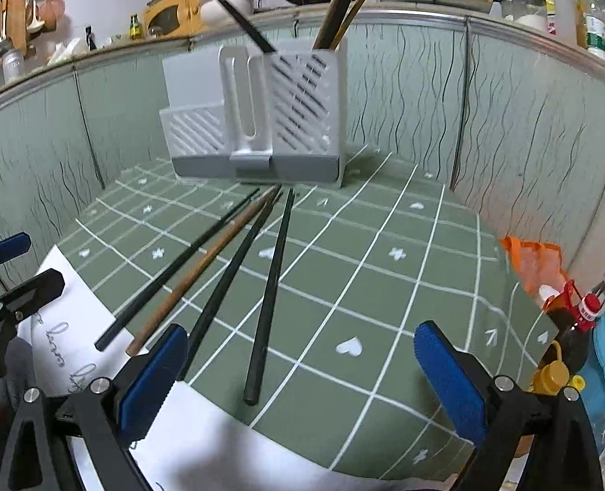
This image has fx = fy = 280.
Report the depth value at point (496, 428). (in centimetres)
4.9 centimetres

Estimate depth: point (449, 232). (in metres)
0.253 metres

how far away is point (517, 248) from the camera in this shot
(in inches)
18.6 inches

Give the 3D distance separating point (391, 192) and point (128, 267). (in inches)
11.8 inches

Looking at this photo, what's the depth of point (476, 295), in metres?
0.185 metres

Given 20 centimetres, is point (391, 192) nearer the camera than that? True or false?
false

